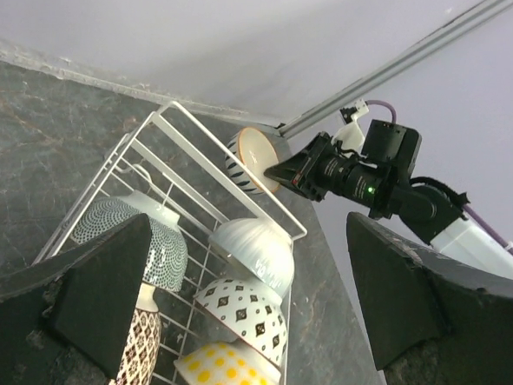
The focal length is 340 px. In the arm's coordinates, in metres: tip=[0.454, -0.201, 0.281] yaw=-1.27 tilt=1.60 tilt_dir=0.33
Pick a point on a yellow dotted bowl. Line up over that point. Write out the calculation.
Yellow dotted bowl: at (218, 363)
Spot straight below the gripper: (18, 345)
Gap right in the picture ~ 0.126 m
Gap up in the picture ~ -0.011 m
Picture right, in the arm's axes = (cos(yaw), sin(yaw)) = (cos(-1.27), sin(-1.27)) = (0.296, -0.955)
Picture up, in the arm's axes = (-sin(yaw), cos(yaw)) = (0.955, 0.296)
Move = gap right * picture right + gap up * picture up = 0.126 * (0.296, -0.955) + (-0.011) * (0.955, 0.296) = (0.027, -0.124) m
New position = tip + move = (0.454, -0.201) + (0.027, -0.124) = (0.481, -0.325) m
Length of the move = sqrt(0.027**2 + (-0.124)**2) = 0.127 m
Already lined up (within 0.02 m)? 0.127 >= 0.02, so no
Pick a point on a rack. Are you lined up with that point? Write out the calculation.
Rack: at (121, 174)
Spot straight below the gripper: (18, 345)
Gap right in the picture ~ 0.035 m
Gap up in the picture ~ 0.215 m
Picture right, in the arm's axes = (cos(yaw), sin(yaw)) = (cos(-1.27), sin(-1.27)) = (0.296, -0.955)
Picture up, in the arm's axes = (-sin(yaw), cos(yaw)) = (0.955, 0.296)
Move = gap right * picture right + gap up * picture up = 0.035 * (0.296, -0.955) + 0.215 * (0.955, 0.296) = (0.216, 0.030) m
New position = tip + move = (0.454, -0.201) + (0.216, 0.030) = (0.670, -0.171) m
Length of the move = sqrt(0.216**2 + 0.030**2) = 0.218 m
Lined up (within 0.02 m)? 0.218 >= 0.02, so no
